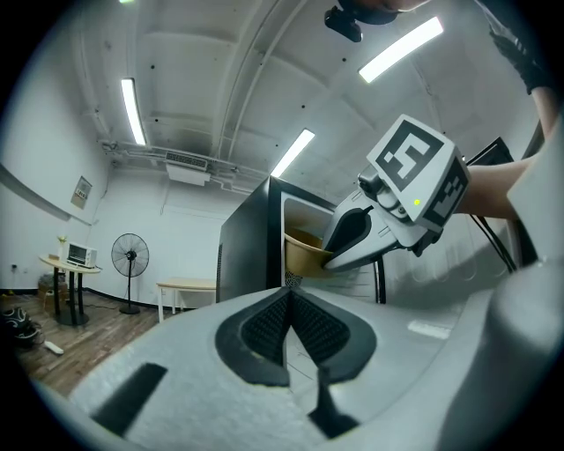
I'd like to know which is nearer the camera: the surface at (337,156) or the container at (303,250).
container at (303,250)
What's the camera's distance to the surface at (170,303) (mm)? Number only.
1966
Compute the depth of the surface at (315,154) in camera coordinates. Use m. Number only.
2.975
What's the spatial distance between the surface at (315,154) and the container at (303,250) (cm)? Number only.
337.4
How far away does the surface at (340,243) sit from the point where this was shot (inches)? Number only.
7.7
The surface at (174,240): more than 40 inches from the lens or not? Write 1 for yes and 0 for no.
1
